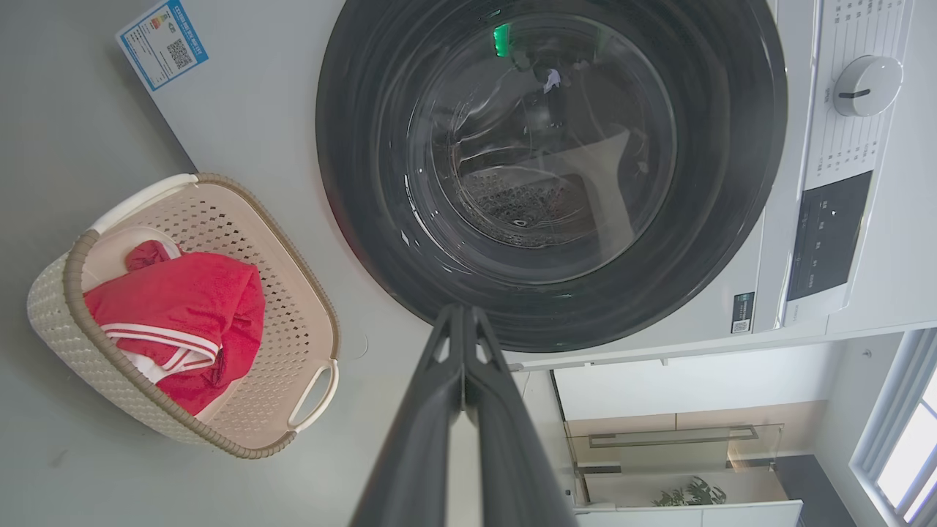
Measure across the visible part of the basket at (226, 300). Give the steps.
Real size: about 22.7 cm
Edges: (115, 404), (290, 242)
Size in the image = sqrt((290 - 115)^2 + (404 - 242)^2) = 238 px
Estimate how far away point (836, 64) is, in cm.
26.1
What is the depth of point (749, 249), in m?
0.35
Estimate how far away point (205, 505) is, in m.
0.41
